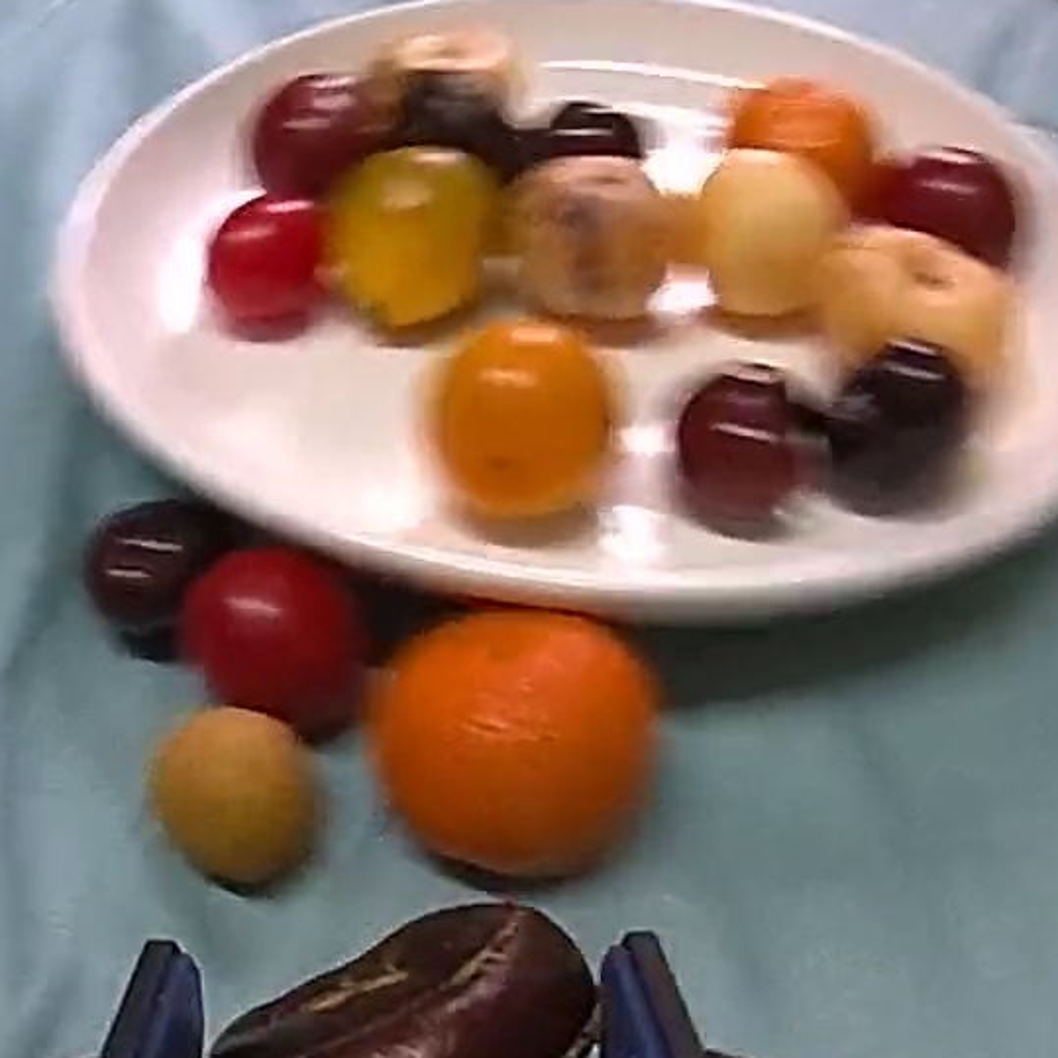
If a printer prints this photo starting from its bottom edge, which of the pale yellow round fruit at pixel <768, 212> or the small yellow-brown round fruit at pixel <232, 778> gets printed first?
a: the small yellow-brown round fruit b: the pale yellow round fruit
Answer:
a
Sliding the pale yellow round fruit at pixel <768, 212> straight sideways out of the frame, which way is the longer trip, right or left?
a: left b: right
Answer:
a
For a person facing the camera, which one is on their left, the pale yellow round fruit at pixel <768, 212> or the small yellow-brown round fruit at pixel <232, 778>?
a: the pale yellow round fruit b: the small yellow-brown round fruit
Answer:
a
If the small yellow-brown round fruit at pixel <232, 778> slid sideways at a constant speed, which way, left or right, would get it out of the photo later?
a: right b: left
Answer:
a
